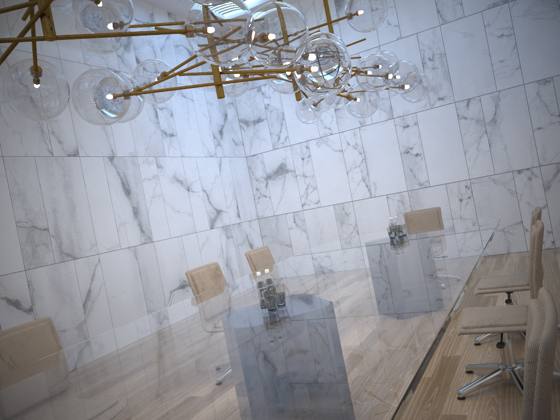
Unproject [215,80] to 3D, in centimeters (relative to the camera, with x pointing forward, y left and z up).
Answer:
(267, 36, 71)

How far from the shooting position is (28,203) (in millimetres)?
5386

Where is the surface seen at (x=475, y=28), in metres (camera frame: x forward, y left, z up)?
(7.50, -3.02, 2.80)

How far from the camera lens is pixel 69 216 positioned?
19.1ft

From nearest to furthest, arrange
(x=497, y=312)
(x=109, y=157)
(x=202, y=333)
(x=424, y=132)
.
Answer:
(x=202, y=333) < (x=497, y=312) < (x=109, y=157) < (x=424, y=132)

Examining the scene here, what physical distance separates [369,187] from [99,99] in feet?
21.8

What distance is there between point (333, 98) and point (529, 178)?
4679 millimetres

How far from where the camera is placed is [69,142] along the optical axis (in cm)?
600

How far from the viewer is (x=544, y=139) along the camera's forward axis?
7212mm

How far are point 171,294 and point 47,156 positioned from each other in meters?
2.62

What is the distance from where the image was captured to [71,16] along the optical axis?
637cm

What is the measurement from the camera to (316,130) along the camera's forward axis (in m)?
8.88

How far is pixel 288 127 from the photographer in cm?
913

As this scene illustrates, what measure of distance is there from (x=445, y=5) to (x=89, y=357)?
24.6ft

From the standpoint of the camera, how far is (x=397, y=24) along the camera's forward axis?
8.03 meters

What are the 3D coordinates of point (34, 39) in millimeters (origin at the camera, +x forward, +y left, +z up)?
(1756, 890, 619)

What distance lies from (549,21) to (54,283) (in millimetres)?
7550

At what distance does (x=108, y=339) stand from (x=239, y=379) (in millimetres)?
1413

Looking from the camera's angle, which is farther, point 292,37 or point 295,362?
point 292,37

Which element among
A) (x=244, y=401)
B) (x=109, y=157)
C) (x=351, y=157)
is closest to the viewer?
(x=244, y=401)

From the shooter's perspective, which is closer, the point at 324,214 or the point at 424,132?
the point at 424,132

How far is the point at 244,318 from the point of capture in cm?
265

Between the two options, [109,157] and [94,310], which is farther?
[109,157]
